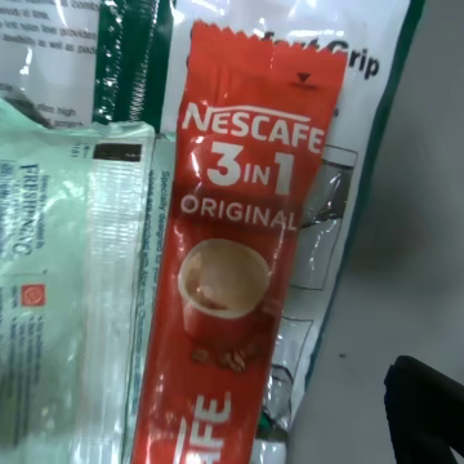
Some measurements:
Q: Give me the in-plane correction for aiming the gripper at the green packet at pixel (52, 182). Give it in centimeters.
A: left: 2.6 / up: 4.2
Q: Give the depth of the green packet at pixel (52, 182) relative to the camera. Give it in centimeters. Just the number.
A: 9.2
